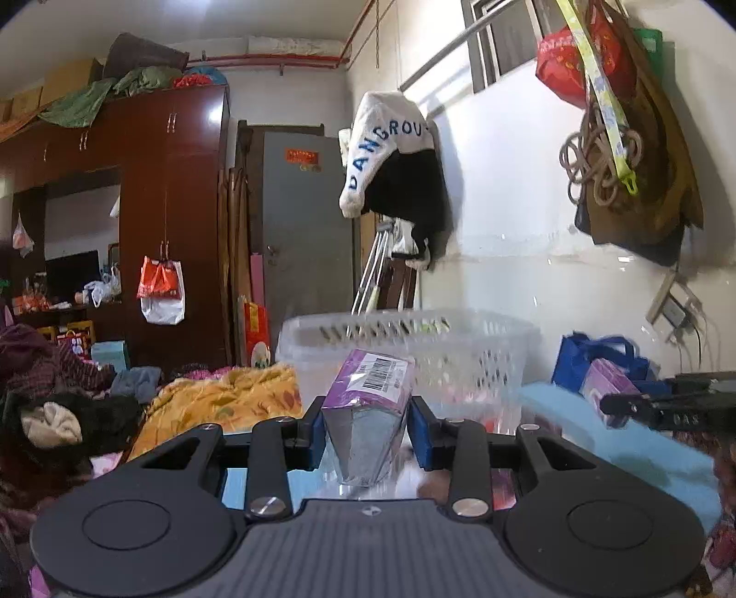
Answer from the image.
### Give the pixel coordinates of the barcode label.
x=380, y=374

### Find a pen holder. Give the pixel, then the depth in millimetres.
I can't answer that: there isn't a pen holder in the photo.

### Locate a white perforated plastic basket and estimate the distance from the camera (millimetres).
x=460, y=350, 309 millimeters

